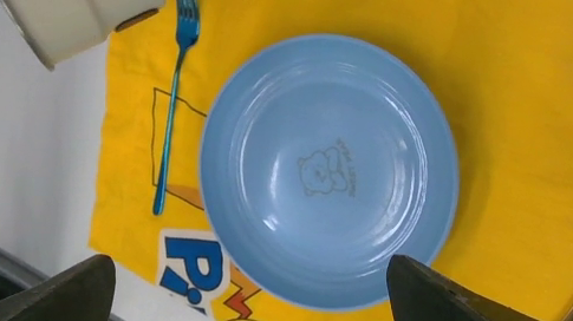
end effector tip to the blue fork distance (cm): 29.9
measured fingertip distance to the blue plate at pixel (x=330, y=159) (cm): 21.1
the cloth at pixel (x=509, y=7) L-R distance from jaws (cm; use signs: + is right): 15.3
remaining TCP advance to the cloth (cm): 18.4
